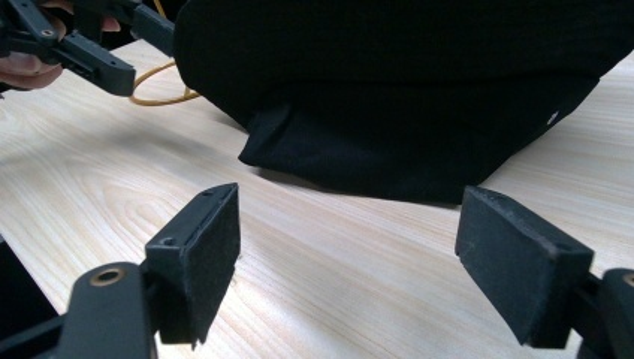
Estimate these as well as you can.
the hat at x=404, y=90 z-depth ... 18.1 cm
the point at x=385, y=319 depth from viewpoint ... 14.4 cm
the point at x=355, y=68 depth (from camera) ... 17.9 cm
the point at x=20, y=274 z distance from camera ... 21.2 cm
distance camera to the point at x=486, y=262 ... 8.5 cm
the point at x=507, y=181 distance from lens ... 19.2 cm
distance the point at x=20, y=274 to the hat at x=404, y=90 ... 27.0 cm
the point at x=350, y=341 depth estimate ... 13.9 cm
